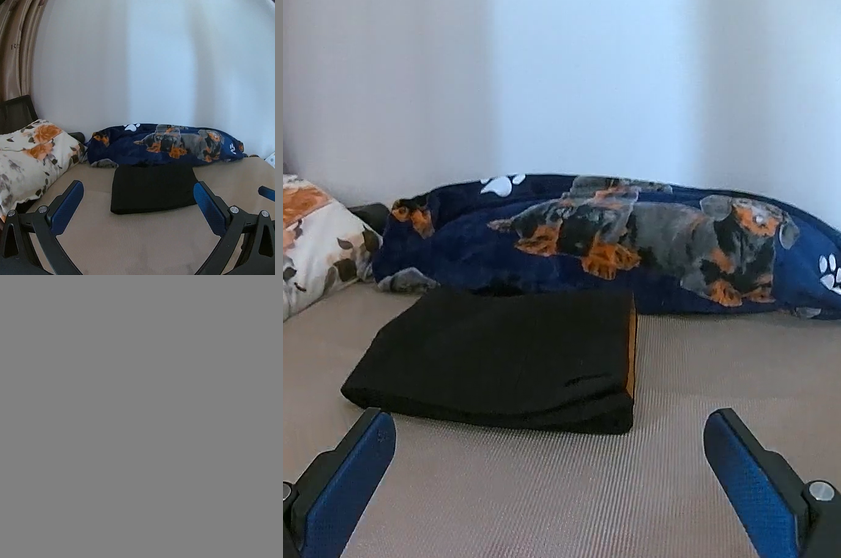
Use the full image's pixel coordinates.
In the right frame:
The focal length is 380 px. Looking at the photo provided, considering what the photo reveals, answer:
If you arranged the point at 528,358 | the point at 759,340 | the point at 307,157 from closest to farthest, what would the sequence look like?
the point at 528,358 < the point at 759,340 < the point at 307,157

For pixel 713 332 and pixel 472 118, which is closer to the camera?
pixel 713 332

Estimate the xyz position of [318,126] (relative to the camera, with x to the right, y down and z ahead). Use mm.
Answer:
(-597, -392, 740)

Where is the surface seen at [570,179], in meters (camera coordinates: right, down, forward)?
(0.016, -0.175, 0.643)

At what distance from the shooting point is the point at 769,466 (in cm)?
7.2

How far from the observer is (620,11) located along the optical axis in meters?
0.519

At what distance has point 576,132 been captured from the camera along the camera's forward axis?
0.626 m

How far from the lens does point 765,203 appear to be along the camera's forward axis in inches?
20.53

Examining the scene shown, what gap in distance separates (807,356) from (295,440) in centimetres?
61.4

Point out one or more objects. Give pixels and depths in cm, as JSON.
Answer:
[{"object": "navy dog-print blanket", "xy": [644, 249], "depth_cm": 49.8}, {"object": "pants", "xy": [503, 359], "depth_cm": 38.0}]

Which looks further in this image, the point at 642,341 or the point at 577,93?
the point at 577,93

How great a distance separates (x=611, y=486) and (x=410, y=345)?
26.6 centimetres

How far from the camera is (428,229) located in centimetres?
63.0

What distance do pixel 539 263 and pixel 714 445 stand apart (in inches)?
17.80

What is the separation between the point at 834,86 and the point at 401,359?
78.4 cm

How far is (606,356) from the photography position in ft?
1.215

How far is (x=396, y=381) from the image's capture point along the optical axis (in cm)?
34.8

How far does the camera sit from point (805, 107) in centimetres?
49.7
